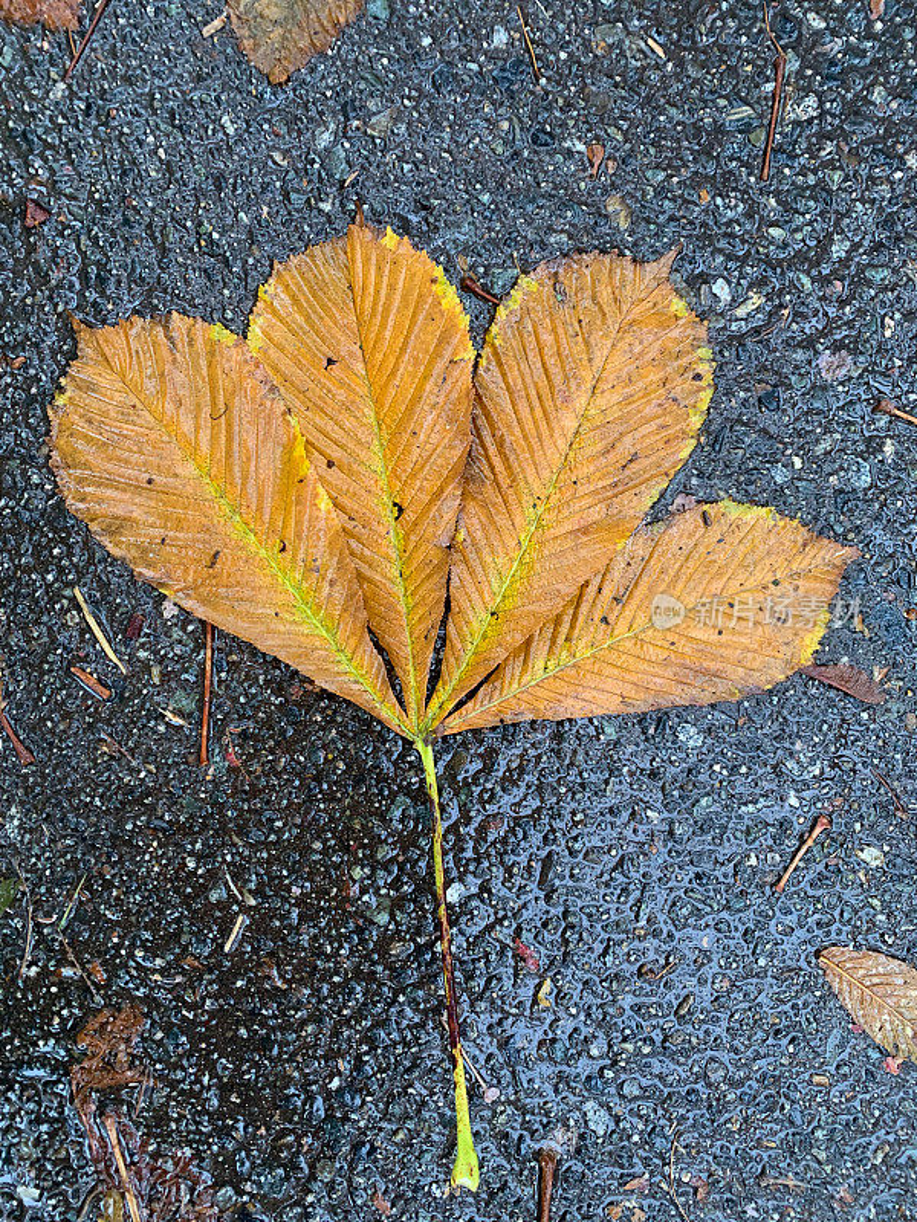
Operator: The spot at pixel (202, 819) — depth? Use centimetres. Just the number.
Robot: 33.4
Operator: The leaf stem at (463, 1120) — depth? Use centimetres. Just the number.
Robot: 32.1
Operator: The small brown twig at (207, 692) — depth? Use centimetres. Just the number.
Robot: 33.4
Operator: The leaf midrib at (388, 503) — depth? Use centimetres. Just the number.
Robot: 29.5
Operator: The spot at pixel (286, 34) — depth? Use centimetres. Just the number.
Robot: 32.6
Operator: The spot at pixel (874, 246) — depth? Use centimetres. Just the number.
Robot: 33.6
